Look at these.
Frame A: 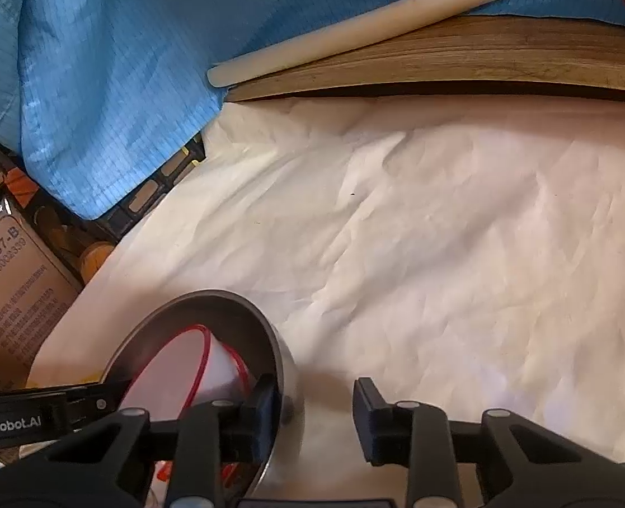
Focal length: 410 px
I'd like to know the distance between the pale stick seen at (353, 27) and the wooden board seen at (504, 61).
Approx. 103 mm.

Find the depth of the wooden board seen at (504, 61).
Approx. 170 mm.

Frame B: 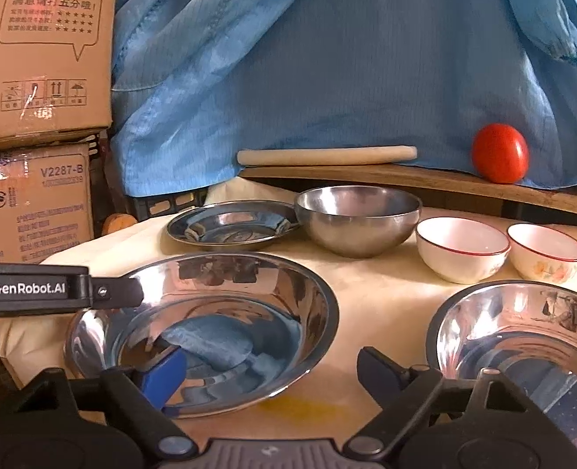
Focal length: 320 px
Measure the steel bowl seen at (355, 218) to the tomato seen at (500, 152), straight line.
Approx. 191 mm.

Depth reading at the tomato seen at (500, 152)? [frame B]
Approx. 287 mm.

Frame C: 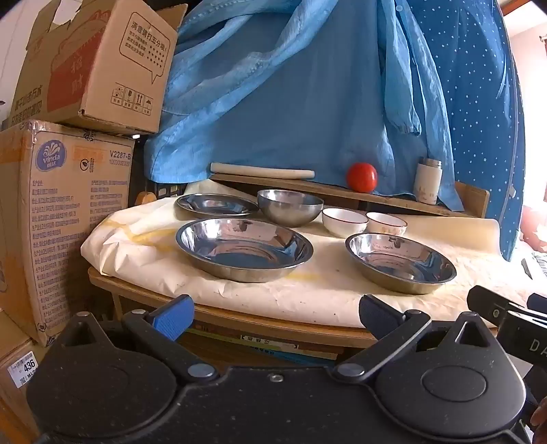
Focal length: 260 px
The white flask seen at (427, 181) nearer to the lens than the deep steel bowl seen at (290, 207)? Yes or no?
No.

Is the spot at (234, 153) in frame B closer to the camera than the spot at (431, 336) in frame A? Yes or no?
No.

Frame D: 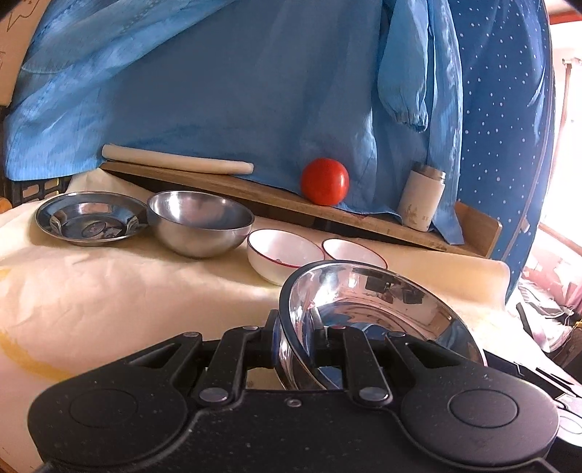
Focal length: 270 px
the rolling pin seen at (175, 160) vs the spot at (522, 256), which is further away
The spot at (522, 256).

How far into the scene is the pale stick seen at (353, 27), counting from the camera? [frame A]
Approx. 233 mm.

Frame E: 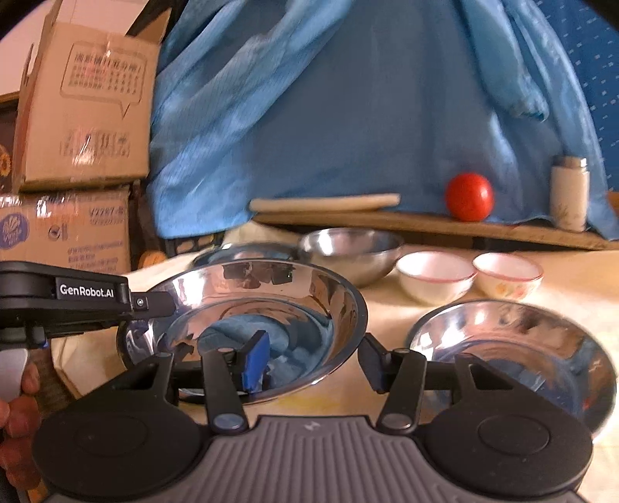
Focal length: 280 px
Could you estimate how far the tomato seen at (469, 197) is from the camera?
Approx. 327 mm.

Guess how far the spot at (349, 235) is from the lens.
Approx. 369 mm.

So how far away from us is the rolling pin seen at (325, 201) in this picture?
Approx. 426 mm.

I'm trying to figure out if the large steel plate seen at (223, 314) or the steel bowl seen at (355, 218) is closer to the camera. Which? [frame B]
The large steel plate.

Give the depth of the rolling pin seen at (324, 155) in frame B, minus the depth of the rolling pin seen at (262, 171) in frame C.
-149 mm.

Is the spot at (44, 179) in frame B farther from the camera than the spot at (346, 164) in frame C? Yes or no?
No.

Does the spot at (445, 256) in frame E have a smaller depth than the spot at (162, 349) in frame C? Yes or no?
No.

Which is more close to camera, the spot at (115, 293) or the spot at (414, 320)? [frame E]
The spot at (115, 293).

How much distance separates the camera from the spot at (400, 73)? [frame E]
Approx. 359 mm.

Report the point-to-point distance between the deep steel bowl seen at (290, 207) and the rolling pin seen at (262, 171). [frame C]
Approx. 159 mm.

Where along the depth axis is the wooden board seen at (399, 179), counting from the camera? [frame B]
Approx. 349 mm.

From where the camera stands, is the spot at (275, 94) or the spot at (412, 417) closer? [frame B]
The spot at (412, 417).

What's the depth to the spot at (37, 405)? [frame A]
Approx. 137 mm.

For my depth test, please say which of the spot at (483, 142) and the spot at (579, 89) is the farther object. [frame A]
The spot at (483, 142).

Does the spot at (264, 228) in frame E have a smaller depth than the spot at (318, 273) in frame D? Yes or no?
No.

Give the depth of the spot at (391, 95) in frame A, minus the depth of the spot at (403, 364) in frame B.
126 mm.

